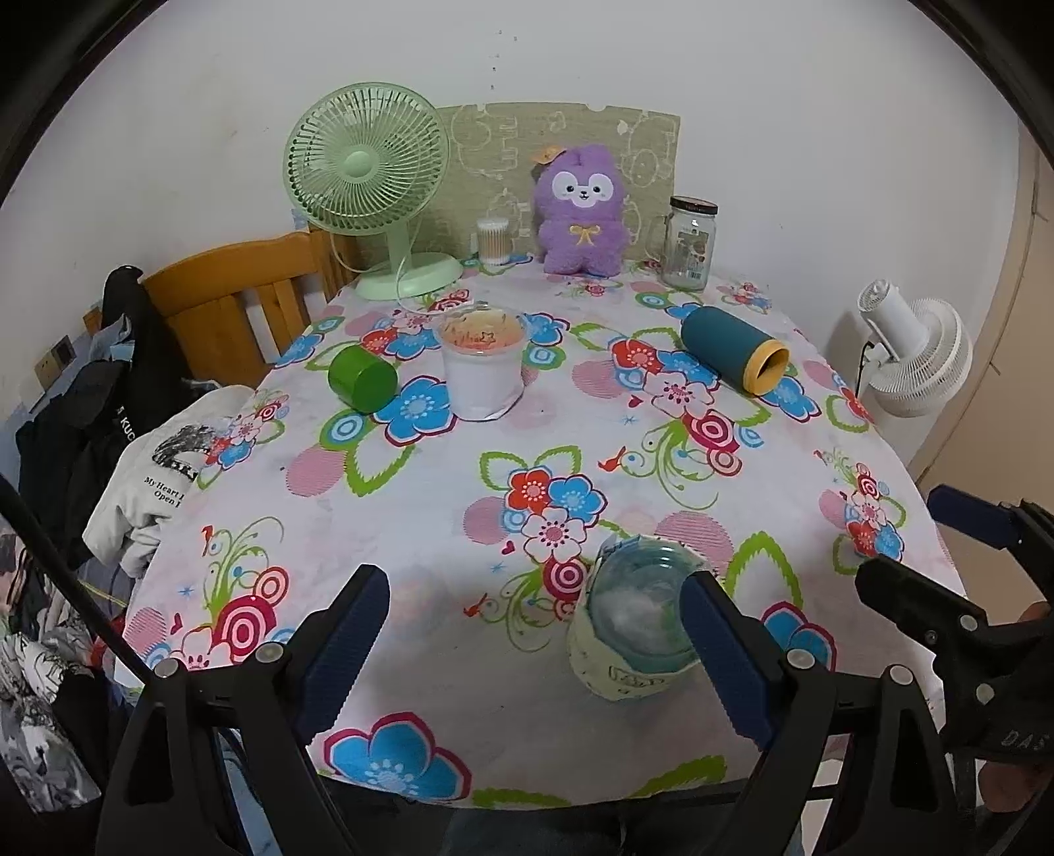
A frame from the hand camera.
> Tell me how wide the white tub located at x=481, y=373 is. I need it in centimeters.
I'd say 6.2 cm.
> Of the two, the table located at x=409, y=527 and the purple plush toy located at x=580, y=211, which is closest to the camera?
It looks like the table is nearer.
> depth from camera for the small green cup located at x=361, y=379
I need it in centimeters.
It's about 31.8 cm away.
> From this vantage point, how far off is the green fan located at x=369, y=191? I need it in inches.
About 15.3 in from the camera.
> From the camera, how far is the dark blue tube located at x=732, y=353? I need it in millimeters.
I'd estimate 347 mm.
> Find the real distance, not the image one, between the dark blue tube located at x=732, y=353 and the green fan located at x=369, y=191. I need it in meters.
Roughly 0.454 m in a straight line.
